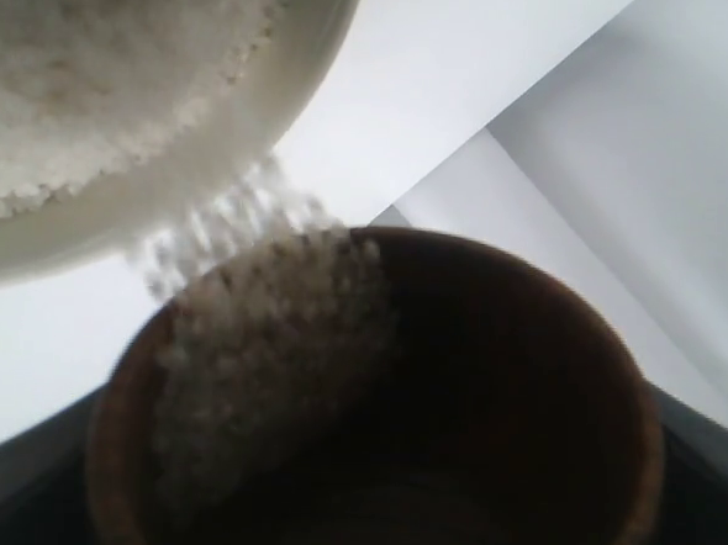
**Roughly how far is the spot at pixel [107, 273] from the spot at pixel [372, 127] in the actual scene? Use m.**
Around 0.135 metres, point to point.

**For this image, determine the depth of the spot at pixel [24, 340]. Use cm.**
24.9 centimetres or so.

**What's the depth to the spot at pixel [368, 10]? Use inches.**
Close to 8.7 inches.

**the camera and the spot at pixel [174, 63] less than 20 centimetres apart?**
Yes.

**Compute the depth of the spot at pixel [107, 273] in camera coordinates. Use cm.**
Its depth is about 24.9 centimetres.

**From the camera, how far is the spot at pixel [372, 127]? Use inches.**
11.4 inches, roughly.

